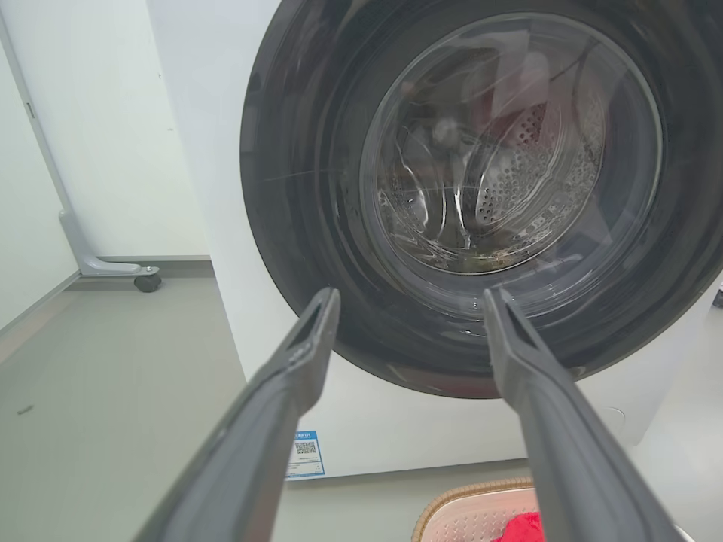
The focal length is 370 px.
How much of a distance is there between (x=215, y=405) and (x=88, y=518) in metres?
0.222

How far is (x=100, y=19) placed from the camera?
79.2cm

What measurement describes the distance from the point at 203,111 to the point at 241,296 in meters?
0.186

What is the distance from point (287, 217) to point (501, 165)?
23.3cm

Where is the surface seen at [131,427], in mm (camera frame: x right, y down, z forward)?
(-379, 259, 638)

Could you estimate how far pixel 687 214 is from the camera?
0.332 m

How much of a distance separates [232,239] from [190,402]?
1.439 ft

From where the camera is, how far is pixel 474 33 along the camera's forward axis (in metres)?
0.313

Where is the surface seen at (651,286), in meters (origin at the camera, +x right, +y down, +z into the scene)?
(0.320, 0.016, 0.369)

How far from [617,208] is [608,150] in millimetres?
62

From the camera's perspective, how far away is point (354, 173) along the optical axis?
0.366 m

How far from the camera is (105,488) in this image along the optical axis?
54.5cm

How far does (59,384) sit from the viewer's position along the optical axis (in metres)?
0.715

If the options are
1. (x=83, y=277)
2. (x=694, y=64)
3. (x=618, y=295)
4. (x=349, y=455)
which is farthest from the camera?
(x=83, y=277)

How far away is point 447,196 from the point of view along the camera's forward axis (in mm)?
409

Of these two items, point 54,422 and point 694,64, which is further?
point 54,422

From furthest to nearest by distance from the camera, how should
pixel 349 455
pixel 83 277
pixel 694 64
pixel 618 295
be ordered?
pixel 83 277
pixel 349 455
pixel 618 295
pixel 694 64

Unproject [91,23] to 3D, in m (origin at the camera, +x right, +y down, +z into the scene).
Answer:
(-0.539, -0.496, 0.796)

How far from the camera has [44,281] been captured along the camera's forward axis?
983 millimetres

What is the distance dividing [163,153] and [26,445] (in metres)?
0.642

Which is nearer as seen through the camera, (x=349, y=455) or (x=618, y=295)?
(x=618, y=295)

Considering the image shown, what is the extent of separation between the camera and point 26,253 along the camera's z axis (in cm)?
93.2

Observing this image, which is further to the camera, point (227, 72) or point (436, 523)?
point (436, 523)
